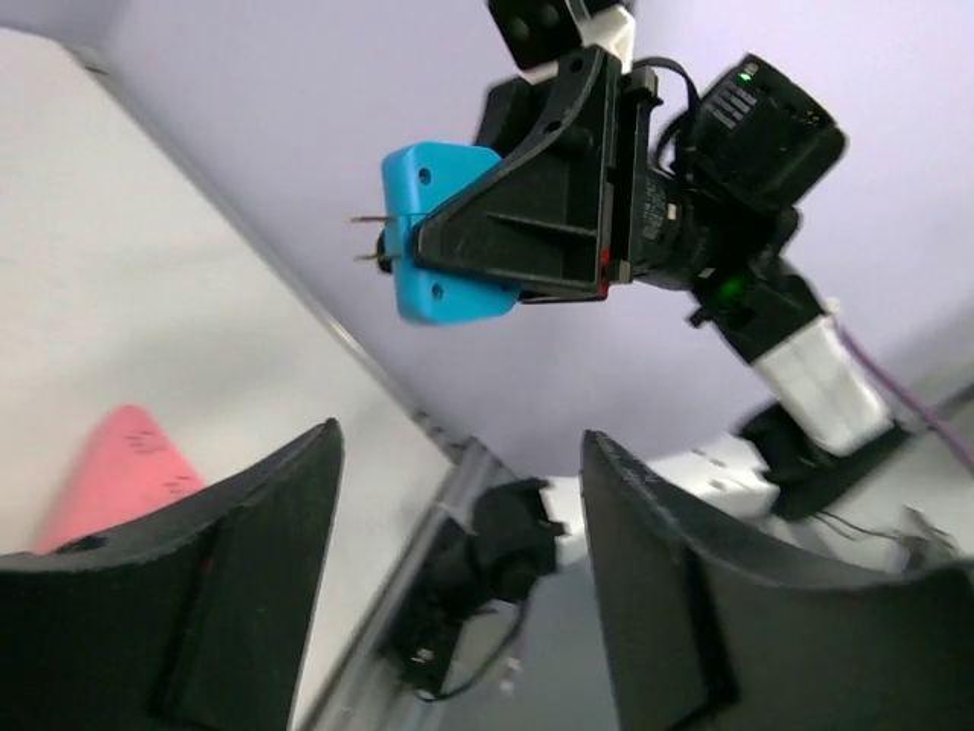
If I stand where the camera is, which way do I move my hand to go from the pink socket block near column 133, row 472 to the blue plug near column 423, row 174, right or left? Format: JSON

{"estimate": "right"}

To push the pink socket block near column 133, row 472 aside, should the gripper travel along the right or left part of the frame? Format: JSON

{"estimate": "left"}

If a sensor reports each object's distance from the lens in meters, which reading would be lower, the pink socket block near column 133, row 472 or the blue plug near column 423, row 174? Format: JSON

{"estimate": "the blue plug"}

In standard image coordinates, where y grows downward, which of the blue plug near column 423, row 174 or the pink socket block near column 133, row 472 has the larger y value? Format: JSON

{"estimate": "the pink socket block"}

